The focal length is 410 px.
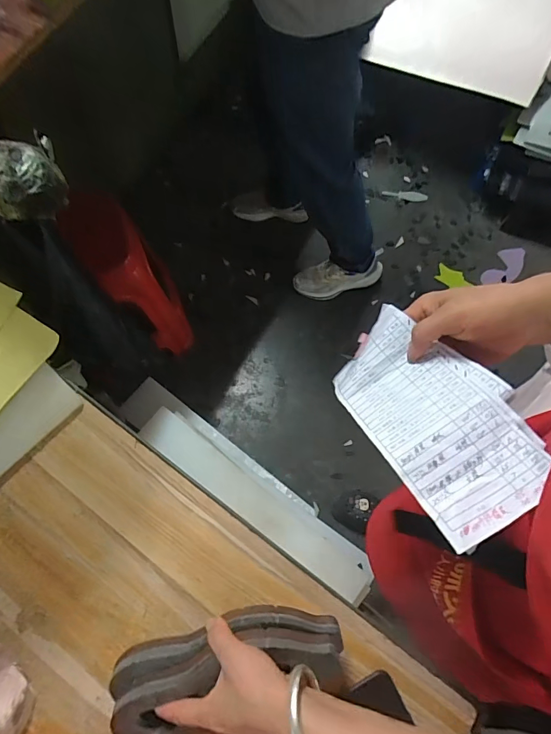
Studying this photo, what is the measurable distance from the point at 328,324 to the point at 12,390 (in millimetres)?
1004

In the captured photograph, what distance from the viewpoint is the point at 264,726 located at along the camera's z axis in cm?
30.9

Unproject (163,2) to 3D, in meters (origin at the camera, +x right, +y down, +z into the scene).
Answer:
(-0.255, -0.822, 0.951)

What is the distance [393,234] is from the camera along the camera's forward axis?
4.853 ft

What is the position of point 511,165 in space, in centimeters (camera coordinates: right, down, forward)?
(75.0, -64.0, 134.8)

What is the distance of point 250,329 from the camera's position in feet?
4.285

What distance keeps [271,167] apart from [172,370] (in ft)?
2.181

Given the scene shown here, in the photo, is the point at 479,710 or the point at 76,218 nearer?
the point at 479,710

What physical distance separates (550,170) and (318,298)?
78.8 centimetres

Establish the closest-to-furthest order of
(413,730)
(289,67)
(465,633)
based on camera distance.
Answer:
(413,730) < (465,633) < (289,67)

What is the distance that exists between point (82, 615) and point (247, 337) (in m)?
0.934

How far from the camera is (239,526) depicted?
491 millimetres

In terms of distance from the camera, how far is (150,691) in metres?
0.355

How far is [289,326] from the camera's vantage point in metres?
1.344

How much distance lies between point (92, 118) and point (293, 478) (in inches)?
44.79

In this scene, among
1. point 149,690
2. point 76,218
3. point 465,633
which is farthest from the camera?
point 76,218

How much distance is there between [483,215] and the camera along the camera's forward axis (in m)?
1.504

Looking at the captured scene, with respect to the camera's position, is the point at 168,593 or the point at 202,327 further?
the point at 202,327

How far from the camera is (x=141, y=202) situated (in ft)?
4.727

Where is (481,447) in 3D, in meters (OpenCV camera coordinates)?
(0.151, 0.060, 0.302)

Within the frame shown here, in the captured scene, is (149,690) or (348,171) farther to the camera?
(348,171)

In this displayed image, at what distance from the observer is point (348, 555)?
878 millimetres

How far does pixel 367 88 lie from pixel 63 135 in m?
0.926
